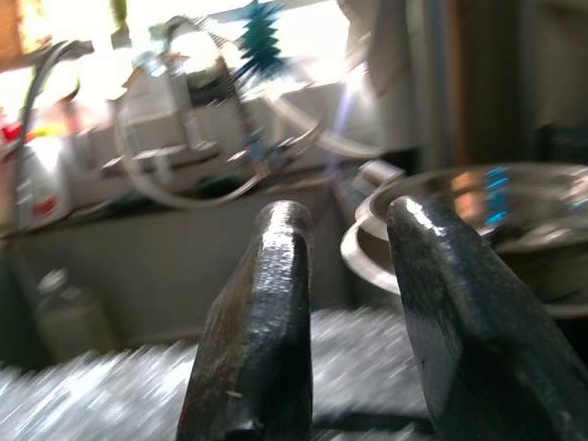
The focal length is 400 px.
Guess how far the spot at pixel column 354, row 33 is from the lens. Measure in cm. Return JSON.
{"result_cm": 47.8}
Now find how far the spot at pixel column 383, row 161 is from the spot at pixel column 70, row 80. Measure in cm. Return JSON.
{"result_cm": 50.1}
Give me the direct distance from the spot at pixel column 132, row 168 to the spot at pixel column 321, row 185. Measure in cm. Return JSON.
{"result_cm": 27.6}
